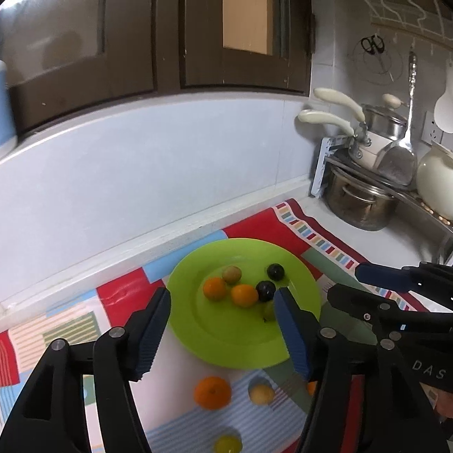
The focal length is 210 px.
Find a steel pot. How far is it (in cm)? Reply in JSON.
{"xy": [357, 202], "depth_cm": 39.3}
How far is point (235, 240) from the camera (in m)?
0.36
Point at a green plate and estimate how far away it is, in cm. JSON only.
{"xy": [225, 334], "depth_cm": 25.2}
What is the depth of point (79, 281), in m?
0.26
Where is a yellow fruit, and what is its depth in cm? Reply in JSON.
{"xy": [245, 294], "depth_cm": 26.9}
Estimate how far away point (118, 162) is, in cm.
23.3
